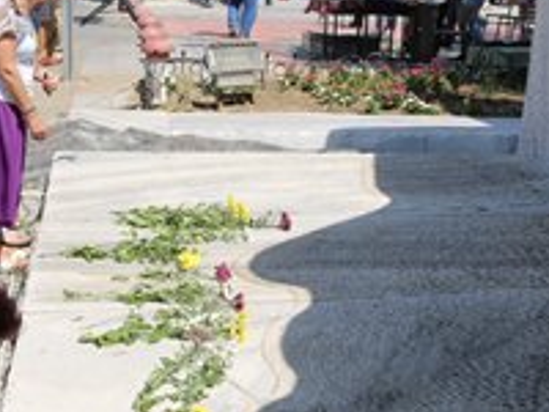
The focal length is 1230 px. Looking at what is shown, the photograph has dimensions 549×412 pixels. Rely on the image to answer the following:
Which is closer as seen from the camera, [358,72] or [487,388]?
[487,388]

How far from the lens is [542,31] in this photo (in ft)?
24.6

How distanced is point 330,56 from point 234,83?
3963 mm

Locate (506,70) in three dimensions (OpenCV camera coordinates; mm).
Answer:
(2241, -1316, 11881)

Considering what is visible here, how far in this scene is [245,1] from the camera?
14882mm

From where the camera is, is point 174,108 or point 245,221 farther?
point 174,108

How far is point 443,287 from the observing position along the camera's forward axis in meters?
4.89

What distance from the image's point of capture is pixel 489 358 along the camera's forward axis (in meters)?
4.24

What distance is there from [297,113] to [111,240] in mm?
4027

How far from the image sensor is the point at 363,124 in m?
8.69

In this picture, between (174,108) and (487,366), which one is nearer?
(487,366)

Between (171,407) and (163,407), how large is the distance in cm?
3

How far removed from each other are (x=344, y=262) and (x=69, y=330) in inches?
52.1

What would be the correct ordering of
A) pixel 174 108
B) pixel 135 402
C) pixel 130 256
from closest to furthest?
1. pixel 135 402
2. pixel 130 256
3. pixel 174 108

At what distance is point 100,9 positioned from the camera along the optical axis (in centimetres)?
1825

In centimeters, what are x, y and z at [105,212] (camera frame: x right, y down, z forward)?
(-85, 3, 622)

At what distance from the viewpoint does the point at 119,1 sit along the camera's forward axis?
18.9 meters

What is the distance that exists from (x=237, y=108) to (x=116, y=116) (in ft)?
4.94

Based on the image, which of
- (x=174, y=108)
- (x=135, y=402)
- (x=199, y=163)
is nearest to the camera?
(x=135, y=402)

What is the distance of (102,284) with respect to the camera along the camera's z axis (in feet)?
16.7

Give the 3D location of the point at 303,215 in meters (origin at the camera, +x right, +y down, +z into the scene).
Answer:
(0.14, 0.05, 6.19)

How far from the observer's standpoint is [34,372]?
4.17 m

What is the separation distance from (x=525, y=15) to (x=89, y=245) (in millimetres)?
11288
